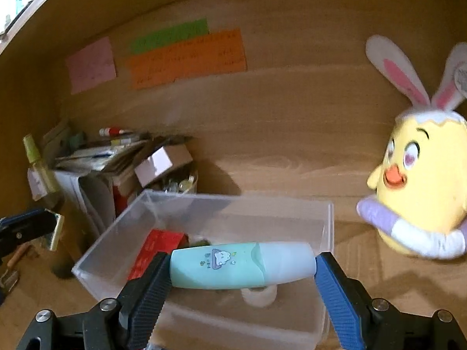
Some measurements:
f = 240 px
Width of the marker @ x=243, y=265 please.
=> Approx. 2.2 cm
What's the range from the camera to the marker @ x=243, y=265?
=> Approx. 10.9 cm
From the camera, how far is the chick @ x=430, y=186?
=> Approx. 18.6 cm
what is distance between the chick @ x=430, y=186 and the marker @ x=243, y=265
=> Approx. 20.7 cm
